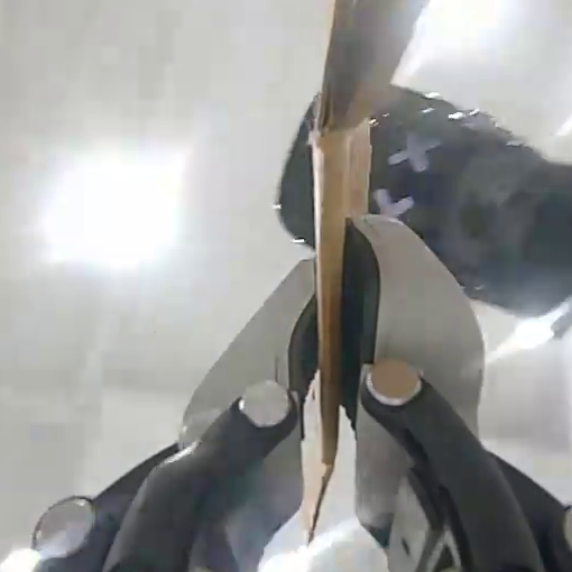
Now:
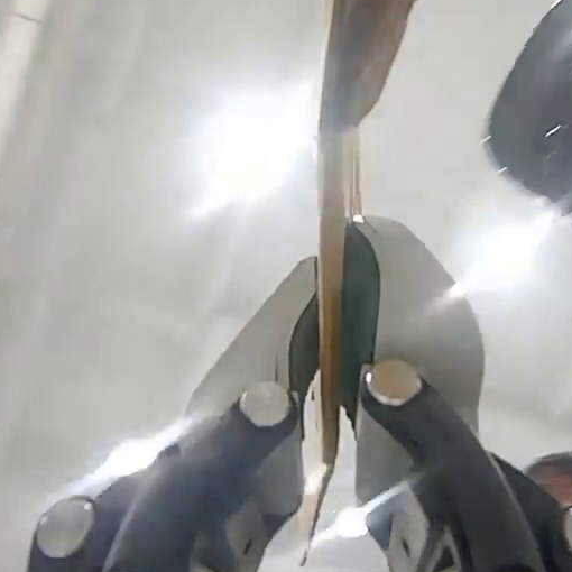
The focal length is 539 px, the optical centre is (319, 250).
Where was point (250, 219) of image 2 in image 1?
[119, 280]
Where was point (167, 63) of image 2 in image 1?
[9, 131]
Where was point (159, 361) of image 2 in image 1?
[41, 446]
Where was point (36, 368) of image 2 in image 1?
out of view
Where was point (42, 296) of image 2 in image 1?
out of view
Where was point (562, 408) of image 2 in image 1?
hidden
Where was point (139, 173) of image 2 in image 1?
out of view
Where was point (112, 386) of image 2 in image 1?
out of view
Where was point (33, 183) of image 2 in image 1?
out of view
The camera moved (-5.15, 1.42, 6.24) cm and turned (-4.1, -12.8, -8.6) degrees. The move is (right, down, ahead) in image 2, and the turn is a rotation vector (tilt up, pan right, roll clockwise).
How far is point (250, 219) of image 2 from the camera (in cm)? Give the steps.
Same point in image 1: (119, 280)
Lens distortion: small
Corrected for the turn = (119, 280) rotated by (4.1, 12.8, 8.6) degrees = (248, 221)
Disparity in x = 248 − 250 = -2 px, too small to triangulate
Depth ≈ 382.4 cm
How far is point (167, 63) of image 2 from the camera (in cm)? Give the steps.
Same point in image 1: (9, 131)
Lens distortion: too large to triangulate
Depth ≈ 368.1 cm
